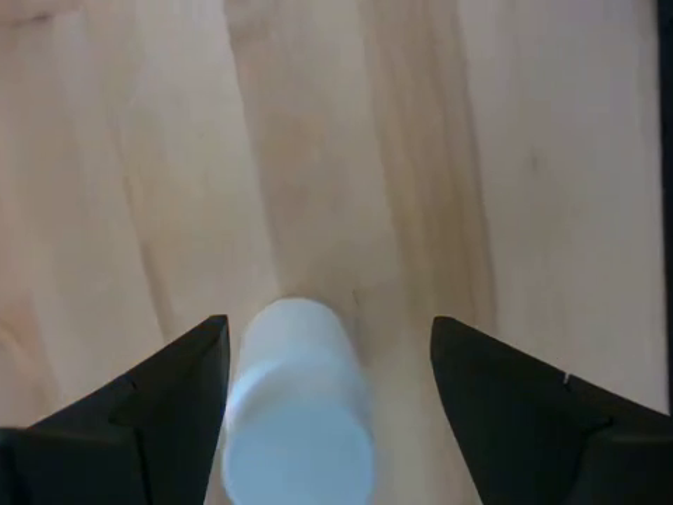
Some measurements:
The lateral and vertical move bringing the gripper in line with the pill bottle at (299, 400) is 0.008 metres left and 0.022 metres down.
